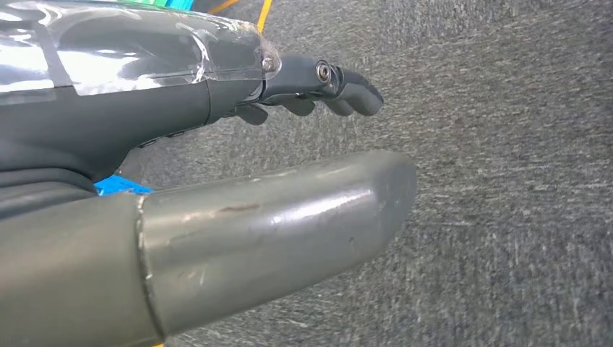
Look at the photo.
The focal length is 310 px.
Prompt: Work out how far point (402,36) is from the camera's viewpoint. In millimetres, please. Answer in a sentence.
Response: I'd estimate 574 mm.

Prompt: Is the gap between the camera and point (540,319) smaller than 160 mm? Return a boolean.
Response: false

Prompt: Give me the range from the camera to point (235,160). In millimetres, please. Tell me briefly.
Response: About 640 mm from the camera.

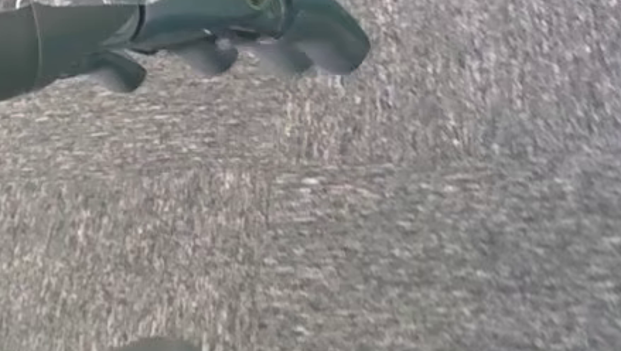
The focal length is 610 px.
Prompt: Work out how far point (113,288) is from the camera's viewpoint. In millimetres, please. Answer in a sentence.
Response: I'd estimate 504 mm.

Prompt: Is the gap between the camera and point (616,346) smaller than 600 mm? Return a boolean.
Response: true

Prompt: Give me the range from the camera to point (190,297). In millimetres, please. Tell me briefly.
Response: About 491 mm from the camera.

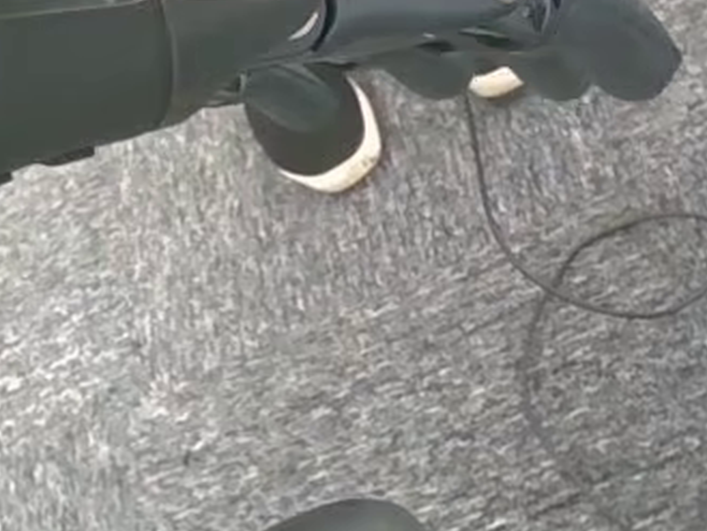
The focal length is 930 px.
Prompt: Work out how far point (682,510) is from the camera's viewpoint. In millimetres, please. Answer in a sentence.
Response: I'd estimate 431 mm.

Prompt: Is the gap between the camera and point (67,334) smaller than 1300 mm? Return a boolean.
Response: true

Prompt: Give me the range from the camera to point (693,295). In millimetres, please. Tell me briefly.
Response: About 471 mm from the camera.

